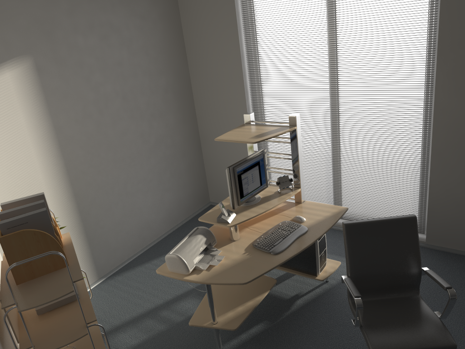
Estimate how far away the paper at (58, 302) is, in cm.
223.3
